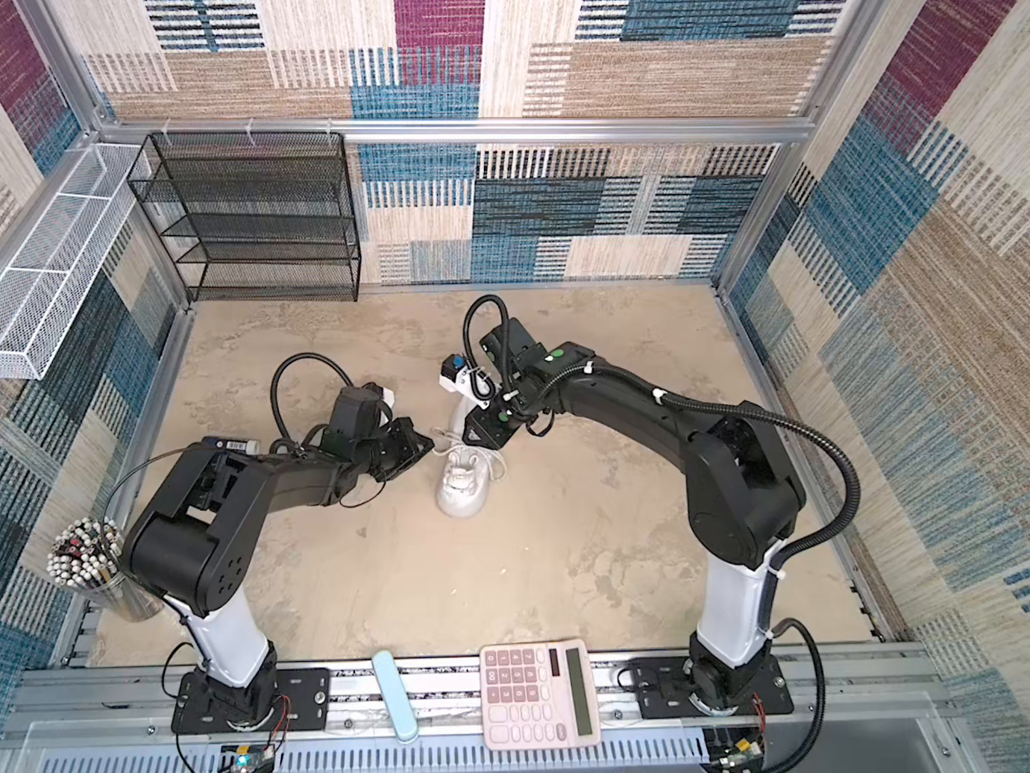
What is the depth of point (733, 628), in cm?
60.9
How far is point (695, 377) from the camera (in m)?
1.074
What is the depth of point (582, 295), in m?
1.216
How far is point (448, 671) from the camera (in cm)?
78.2
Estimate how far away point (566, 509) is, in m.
0.922
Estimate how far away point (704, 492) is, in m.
0.514
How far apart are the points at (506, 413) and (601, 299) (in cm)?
52.4
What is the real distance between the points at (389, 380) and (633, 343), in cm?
49.2
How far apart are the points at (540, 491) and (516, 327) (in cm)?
32.4
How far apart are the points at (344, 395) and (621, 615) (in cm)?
51.0
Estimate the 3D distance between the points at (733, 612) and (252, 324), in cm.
95.7
